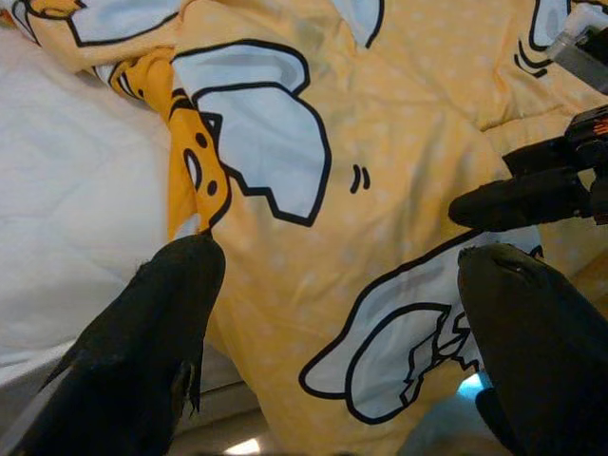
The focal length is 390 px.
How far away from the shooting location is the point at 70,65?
1.226ft

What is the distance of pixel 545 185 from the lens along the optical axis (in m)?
0.206

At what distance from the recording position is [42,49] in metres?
0.428

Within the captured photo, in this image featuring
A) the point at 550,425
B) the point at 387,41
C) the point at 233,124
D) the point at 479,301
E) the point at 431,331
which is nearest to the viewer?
the point at 550,425

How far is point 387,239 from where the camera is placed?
286 millimetres

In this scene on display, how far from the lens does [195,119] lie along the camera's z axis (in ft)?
0.936

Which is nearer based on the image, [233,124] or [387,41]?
[233,124]

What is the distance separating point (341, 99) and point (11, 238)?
0.990 feet

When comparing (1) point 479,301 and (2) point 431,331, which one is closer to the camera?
(1) point 479,301

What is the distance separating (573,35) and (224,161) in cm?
21.1

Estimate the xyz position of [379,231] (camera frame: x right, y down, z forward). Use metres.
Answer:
(0.053, 0.002, 0.285)

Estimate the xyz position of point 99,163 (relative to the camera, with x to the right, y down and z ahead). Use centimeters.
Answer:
(-18.7, -5.8, 34.3)

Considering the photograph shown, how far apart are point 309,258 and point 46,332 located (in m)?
0.235

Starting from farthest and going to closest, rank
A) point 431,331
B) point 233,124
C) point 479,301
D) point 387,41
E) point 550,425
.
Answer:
1. point 387,41
2. point 431,331
3. point 233,124
4. point 479,301
5. point 550,425

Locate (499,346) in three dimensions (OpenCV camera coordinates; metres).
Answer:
(0.040, 0.025, 0.080)

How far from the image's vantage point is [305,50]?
0.333 m

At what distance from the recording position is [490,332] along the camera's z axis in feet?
0.275

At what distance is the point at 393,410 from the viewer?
346 mm

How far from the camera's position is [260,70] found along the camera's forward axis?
0.301 metres

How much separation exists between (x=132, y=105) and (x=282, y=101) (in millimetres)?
166

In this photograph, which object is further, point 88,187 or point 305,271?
point 88,187

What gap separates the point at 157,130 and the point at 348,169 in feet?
0.598

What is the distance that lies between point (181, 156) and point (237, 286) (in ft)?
0.353
